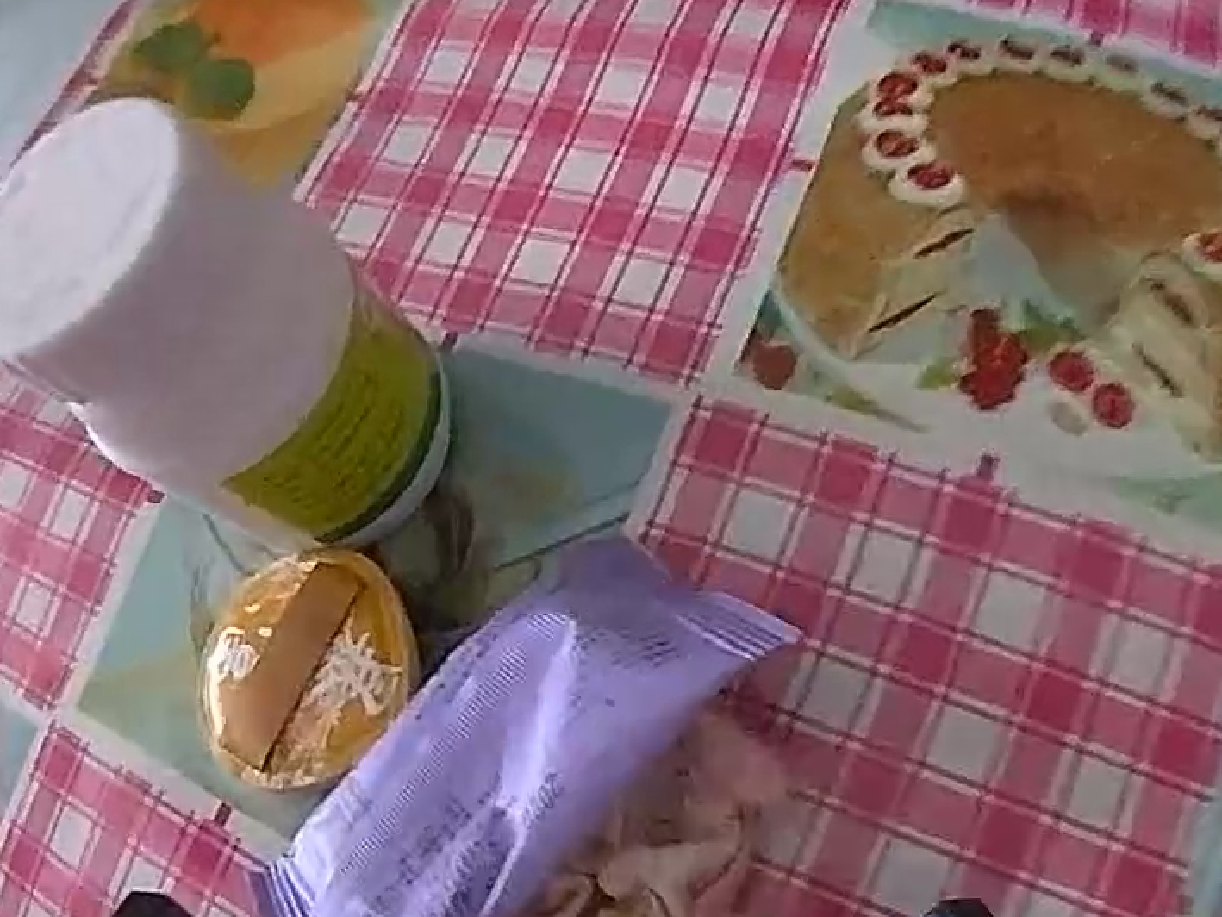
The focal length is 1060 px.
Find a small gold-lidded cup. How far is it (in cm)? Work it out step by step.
Location: (312, 669)
Opposite edges: (225, 767), (382, 568)
Span in pixels = sqrt((382 - 225)**2 + (767 - 568)**2) = 253 px
Actual span ~ 5.2 cm
Depth = focal length * actual span / span in pixels = 1060 * 5.2 / 253 = 21.8 cm
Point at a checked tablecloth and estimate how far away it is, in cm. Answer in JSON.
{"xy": [579, 92], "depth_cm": 24.3}
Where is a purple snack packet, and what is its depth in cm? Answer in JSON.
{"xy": [511, 781], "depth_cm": 16.8}
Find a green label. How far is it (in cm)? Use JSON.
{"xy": [349, 435], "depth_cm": 19.1}
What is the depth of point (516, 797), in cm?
16.6
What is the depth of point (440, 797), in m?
0.176
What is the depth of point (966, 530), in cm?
18.9
